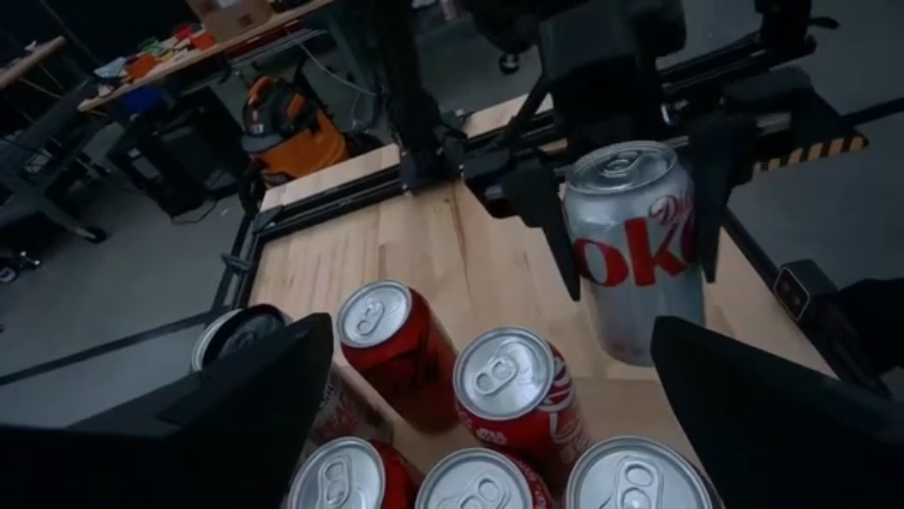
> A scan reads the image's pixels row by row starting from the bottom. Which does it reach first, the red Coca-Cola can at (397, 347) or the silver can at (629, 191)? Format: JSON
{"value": "the red Coca-Cola can"}
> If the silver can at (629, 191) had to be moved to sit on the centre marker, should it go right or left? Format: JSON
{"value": "left"}
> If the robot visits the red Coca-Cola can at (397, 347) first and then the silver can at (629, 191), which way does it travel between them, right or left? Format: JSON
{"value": "right"}
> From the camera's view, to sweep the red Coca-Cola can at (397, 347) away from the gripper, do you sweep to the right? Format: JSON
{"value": "no"}
